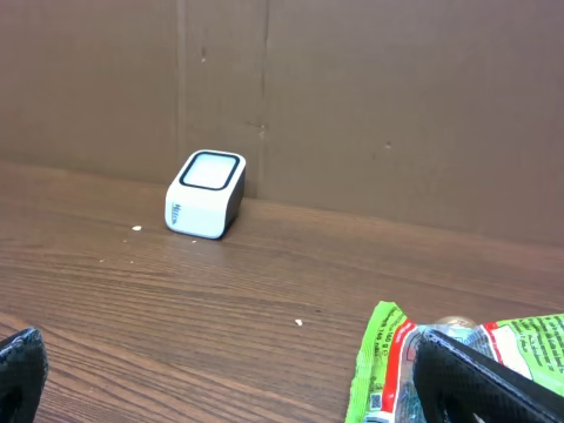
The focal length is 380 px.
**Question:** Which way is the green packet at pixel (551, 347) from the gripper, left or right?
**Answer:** Hmm, right.

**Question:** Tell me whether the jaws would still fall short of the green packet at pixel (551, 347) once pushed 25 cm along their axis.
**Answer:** no

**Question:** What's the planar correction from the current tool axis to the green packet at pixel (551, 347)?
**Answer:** Move the gripper 20.1 cm right and 10.4 cm down.

